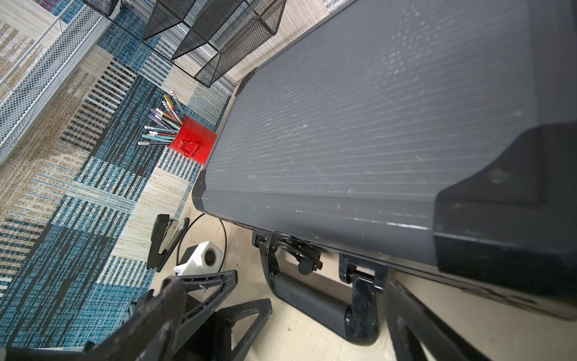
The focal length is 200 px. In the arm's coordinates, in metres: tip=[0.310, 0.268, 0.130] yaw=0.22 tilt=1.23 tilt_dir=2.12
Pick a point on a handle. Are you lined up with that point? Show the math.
Handle: at (312, 300)
Where the gripper would land, going straight down: (369, 311)
Offset right in the image ≈ -0.057 m
Offset up in the image ≈ 0.012 m
Image right, in the arm's axes = (cos(yaw), sin(yaw)) = (cos(0.22), sin(0.22)) = (0.976, 0.218)
Image up, in the arm's axes = (-sin(yaw), cos(yaw)) = (-0.218, 0.976)
Move = offset right · image right + offset up · image up = -0.057 · (0.976, 0.218) + 0.012 · (-0.218, 0.976) = (-0.058, -0.001) m
Goal = tip + move = (0.310, 0.268) + (-0.058, -0.001) = (0.252, 0.267) m
Distance to move = √((-0.058)² + (-0.001)²) = 0.058 m
Lined up (within 0.02 m)? 0.058 ≥ 0.02, so no
